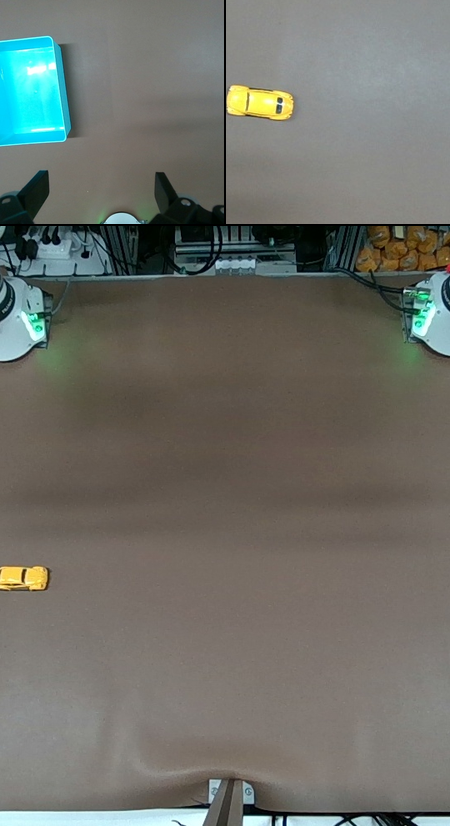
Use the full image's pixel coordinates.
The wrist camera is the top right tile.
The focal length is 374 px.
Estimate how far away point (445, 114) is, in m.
0.615
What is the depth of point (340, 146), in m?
0.615
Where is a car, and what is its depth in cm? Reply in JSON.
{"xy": [259, 101], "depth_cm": 57.0}
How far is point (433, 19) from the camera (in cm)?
60.5
